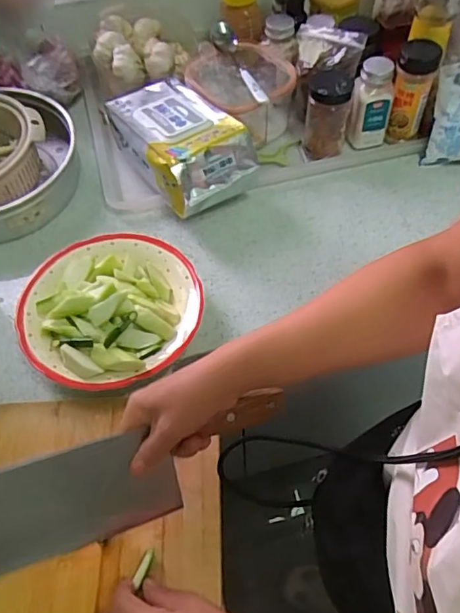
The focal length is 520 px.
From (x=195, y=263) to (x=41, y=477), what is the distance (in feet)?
1.11

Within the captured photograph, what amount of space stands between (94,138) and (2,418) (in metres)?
0.48

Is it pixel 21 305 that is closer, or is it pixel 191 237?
pixel 21 305

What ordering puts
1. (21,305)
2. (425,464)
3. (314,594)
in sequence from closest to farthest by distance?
(425,464) < (21,305) < (314,594)

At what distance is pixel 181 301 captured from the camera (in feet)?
1.97

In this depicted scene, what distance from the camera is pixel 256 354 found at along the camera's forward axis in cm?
42.0

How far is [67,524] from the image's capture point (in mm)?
424

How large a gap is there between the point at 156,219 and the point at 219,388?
0.36m

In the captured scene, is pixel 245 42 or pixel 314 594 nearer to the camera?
pixel 245 42

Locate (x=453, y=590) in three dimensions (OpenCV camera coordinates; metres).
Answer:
(0.099, 0.127, 0.220)

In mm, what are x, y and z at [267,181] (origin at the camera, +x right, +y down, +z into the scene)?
(53, -174, 740)

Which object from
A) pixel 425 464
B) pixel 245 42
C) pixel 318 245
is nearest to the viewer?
pixel 425 464

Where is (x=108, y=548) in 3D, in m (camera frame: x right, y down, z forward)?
(-0.111, 0.222, 0.462)

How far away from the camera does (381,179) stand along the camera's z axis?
75.7 cm

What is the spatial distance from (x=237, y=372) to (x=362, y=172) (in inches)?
18.15

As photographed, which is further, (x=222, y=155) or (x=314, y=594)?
(x=314, y=594)

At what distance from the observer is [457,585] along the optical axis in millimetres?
216

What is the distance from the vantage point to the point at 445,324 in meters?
0.30

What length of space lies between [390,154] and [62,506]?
645mm

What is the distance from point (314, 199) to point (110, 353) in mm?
366

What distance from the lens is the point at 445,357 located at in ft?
0.96

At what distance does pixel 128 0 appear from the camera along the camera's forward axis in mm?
825

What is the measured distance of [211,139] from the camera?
64.7 centimetres
